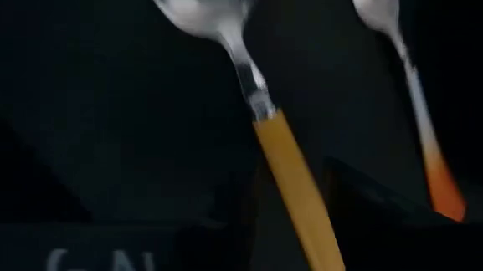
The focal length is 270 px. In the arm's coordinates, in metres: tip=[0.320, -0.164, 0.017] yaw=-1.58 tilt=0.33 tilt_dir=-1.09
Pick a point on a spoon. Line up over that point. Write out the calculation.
Spoon: at (252, 95)
Going straight down, the gripper lands at: (281, 157)
Offset right in the picture: about -0.012 m
Offset up in the picture: about 0.029 m
Picture right, in the arm's axes = (cos(yaw), sin(yaw)) = (cos(-1.58), sin(-1.58)) = (-0.009, -1.000)
Picture up, in the arm's axes = (-sin(yaw), cos(yaw)) = (1.000, -0.009)
Move = offset right * picture right + offset up * picture up = -0.012 * (-0.009, -1.000) + 0.029 * (1.000, -0.009) = (0.029, 0.012) m
New position = tip + move = (0.320, -0.164) + (0.029, 0.012) = (0.349, -0.152) m
Length of the move = sqrt(0.029^2 + 0.012^2) = 0.031 m
Lined up before the move (within 0.02 m)? 0.031 >= 0.02, so no
